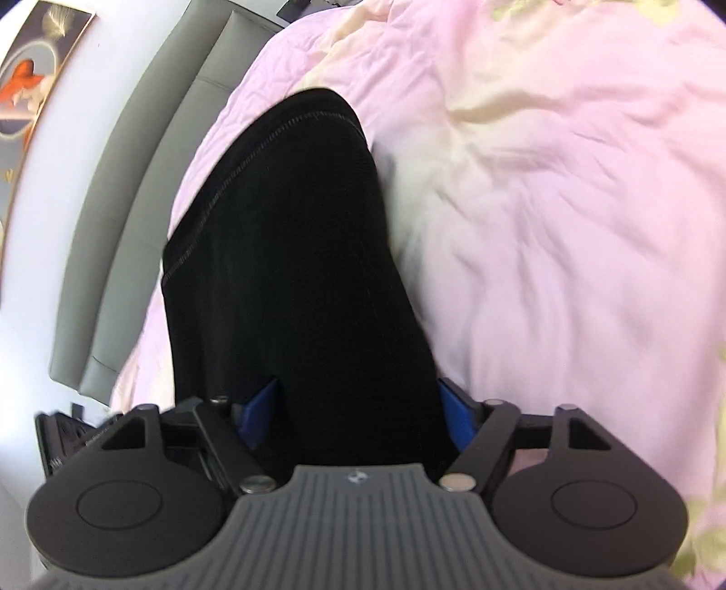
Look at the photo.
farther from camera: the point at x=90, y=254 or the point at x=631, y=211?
In this photo, of the point at x=90, y=254 and the point at x=631, y=211, the more distant one is the point at x=90, y=254.
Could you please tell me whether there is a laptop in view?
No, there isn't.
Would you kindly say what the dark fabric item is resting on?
The pink patterned bedding
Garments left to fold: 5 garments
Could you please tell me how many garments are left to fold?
5 garments
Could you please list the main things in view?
Black cloth, patterned bedding, grey padded headboard, wall picture, gripper
